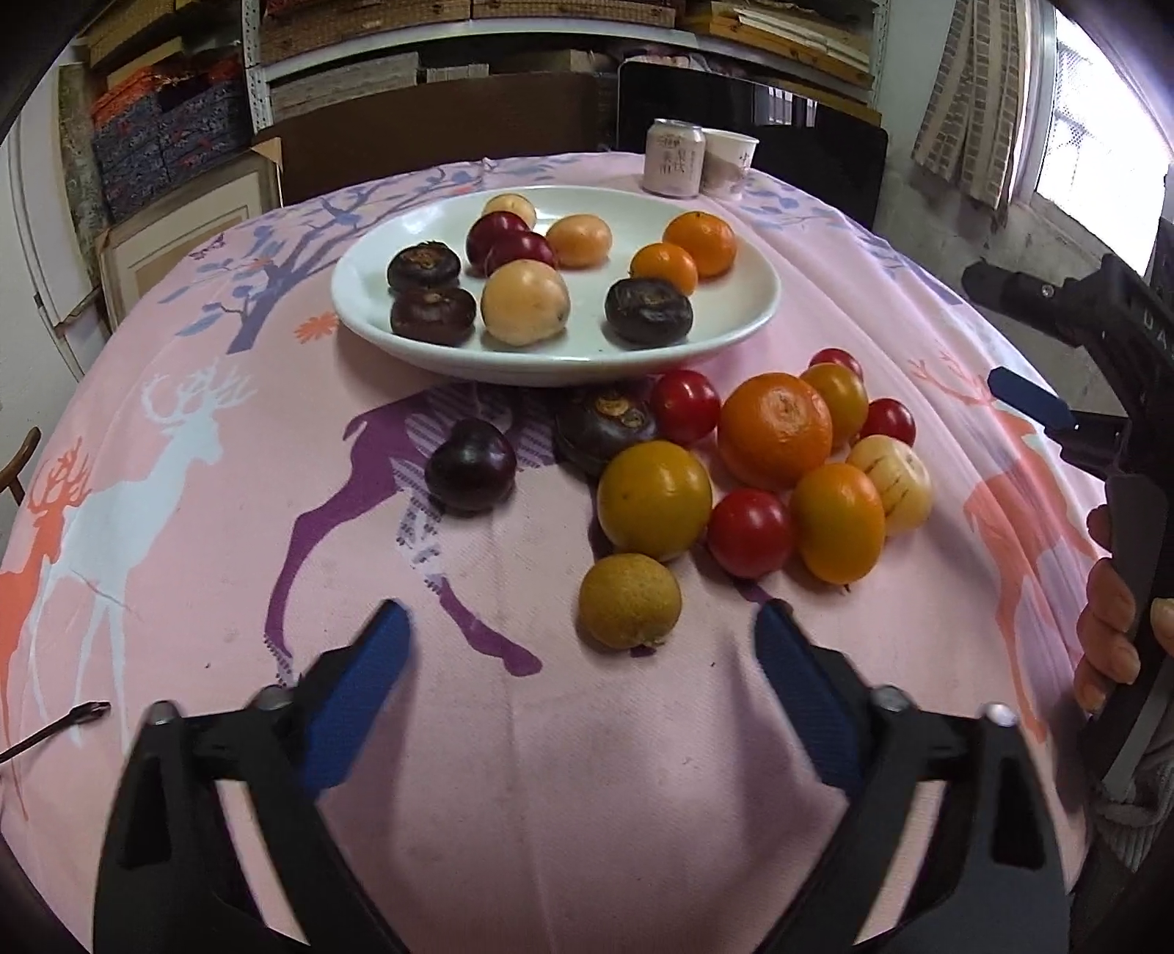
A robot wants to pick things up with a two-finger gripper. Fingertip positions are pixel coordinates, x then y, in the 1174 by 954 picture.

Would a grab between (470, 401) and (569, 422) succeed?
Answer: No

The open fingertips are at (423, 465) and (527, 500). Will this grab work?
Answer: Yes

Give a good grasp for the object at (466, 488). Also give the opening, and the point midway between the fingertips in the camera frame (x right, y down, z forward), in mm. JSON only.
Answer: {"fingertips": [[422, 465], [528, 498]], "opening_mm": 43, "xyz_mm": [-38, -1, 155]}

